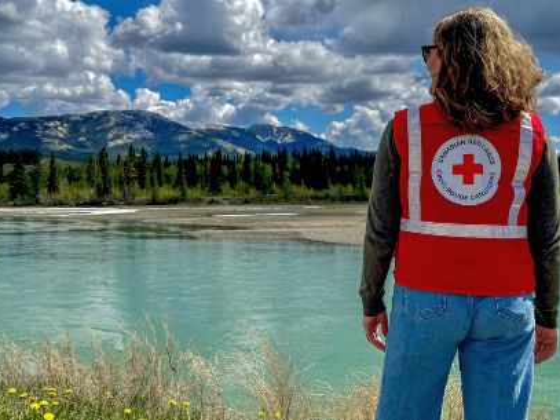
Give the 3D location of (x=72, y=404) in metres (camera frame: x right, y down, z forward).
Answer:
(-1.95, 1.83, 7.65)

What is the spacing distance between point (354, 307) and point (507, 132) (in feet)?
65.4

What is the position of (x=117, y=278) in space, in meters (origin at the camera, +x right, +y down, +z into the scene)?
(-5.72, 2.44, 28.93)

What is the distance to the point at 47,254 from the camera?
127 ft

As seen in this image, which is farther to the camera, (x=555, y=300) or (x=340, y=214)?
(x=340, y=214)

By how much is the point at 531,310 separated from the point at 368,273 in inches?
24.7

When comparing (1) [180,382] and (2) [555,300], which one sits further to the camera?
(1) [180,382]

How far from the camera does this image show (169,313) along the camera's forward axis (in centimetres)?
2136

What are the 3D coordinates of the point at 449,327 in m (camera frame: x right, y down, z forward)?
(0.62, 0.44, 3.24)

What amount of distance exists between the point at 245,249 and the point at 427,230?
38.4 m

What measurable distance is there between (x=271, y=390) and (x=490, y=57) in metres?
5.85

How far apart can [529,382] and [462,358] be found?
0.96ft

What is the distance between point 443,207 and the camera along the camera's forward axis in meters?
3.22

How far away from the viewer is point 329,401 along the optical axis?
10.1 meters

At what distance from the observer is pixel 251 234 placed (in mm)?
52996

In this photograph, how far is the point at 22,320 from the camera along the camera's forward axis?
1951 cm

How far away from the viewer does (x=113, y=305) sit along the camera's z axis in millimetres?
22840

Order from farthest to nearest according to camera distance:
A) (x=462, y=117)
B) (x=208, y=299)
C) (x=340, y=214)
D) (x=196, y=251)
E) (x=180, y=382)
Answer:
(x=340, y=214), (x=196, y=251), (x=208, y=299), (x=180, y=382), (x=462, y=117)

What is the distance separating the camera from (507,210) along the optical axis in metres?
3.27

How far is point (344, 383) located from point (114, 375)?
6041 millimetres

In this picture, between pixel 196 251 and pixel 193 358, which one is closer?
pixel 193 358

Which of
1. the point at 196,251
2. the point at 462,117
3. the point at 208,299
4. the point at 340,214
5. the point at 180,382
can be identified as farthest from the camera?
the point at 340,214

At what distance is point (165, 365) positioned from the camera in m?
12.8
